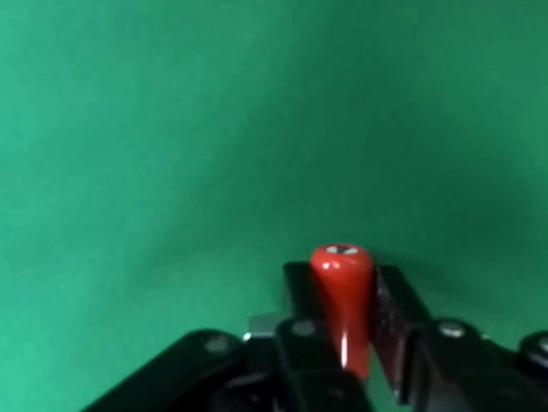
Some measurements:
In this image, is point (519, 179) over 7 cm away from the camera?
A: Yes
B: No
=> A
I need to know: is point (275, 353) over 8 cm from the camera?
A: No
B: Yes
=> B
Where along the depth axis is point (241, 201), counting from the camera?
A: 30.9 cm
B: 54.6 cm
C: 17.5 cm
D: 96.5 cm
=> C
